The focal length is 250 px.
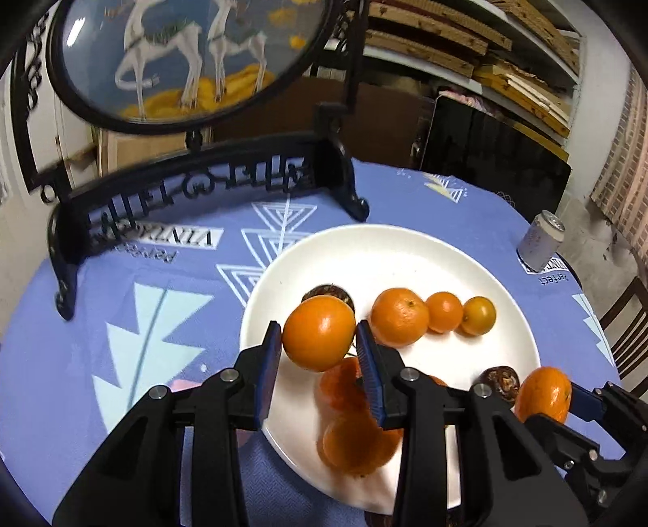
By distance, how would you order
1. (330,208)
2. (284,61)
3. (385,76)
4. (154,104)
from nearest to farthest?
(154,104), (284,61), (330,208), (385,76)

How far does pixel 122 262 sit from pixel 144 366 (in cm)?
13.3

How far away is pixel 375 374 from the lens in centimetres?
8.1

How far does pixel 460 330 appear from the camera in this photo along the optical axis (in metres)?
0.202

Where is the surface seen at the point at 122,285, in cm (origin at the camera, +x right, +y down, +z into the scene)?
(-19.9, 2.1, 19.0)

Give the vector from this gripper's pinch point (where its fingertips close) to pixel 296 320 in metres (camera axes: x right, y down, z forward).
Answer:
(-0.011, -0.008, -0.015)

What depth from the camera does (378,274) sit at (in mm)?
240

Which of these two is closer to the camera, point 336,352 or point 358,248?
point 336,352

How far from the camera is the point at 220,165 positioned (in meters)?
0.242

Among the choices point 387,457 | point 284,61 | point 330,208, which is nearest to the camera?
point 387,457

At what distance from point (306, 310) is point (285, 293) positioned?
7.6 centimetres

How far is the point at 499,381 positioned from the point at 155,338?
0.276 meters

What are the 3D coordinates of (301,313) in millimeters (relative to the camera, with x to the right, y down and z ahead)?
(-9, 23, 117)

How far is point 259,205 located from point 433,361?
0.879 ft

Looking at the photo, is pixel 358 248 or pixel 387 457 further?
pixel 358 248

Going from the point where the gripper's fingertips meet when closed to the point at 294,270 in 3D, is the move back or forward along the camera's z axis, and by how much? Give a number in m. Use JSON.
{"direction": "forward", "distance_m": 0.073}

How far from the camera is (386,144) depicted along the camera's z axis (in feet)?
2.990

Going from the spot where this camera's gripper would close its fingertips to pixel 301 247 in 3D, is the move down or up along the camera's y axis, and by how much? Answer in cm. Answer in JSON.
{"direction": "up", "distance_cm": 5.0}

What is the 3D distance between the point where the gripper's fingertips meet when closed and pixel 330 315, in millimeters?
20

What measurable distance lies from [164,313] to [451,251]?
290 millimetres

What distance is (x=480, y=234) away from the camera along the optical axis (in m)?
0.342

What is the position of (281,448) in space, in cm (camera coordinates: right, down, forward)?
(-2.0, 9.2, 9.9)

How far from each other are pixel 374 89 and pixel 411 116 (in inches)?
7.36

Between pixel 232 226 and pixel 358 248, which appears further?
pixel 232 226

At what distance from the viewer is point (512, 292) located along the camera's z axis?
25.7 cm

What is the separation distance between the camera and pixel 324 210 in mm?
327

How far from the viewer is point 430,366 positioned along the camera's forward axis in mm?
175
